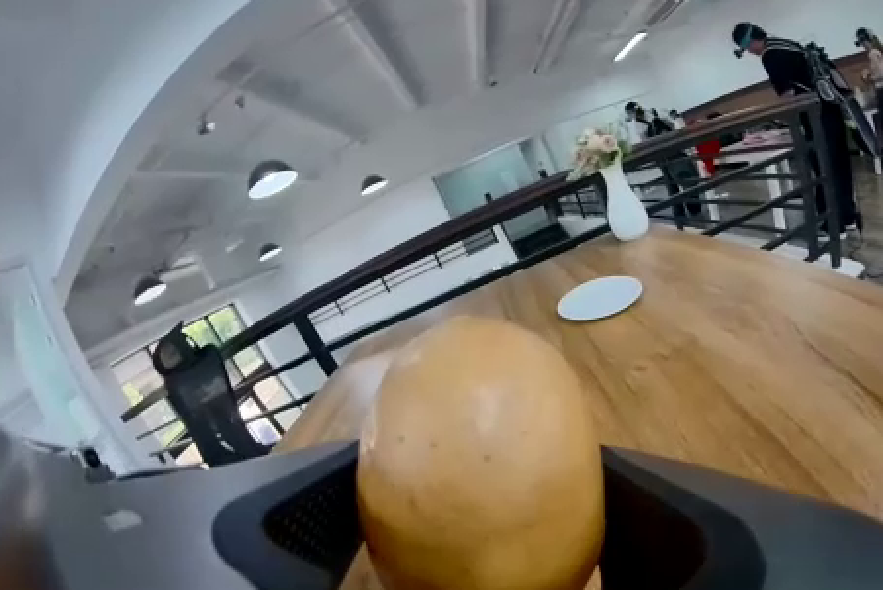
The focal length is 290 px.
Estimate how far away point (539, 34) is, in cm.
419.3
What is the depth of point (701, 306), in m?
0.360
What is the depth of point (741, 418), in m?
0.198
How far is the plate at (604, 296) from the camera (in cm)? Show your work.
True size ~ 15.4 cm
Opposite edges: (558, 312), (640, 285)
Apparent size = sqrt((640 - 558)**2 + (312 - 285)**2) = 86 px
Depth = focal length * true size / apparent size = 290 * 15.4 / 86 = 51.9 cm
